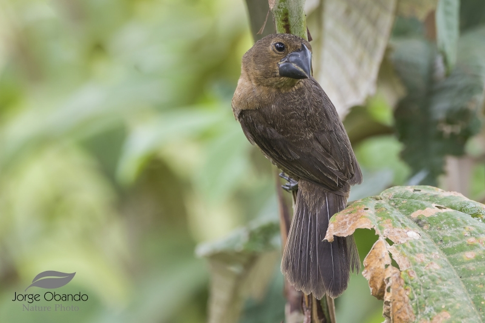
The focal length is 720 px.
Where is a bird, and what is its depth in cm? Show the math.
Location: (301, 156)
Edges: (270, 36), (337, 296)
Span in pixels = sqrt((337 - 270)^2 + (296 - 36)^2) = 268 px
Actual span ≈ 11.5 cm
Distance from the camera = focal length * actual span / span in pixels = 720 * 11.5 / 268 = 30.9 cm
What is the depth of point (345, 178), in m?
0.306
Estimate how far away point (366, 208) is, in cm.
26.7
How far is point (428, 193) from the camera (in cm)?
27.3
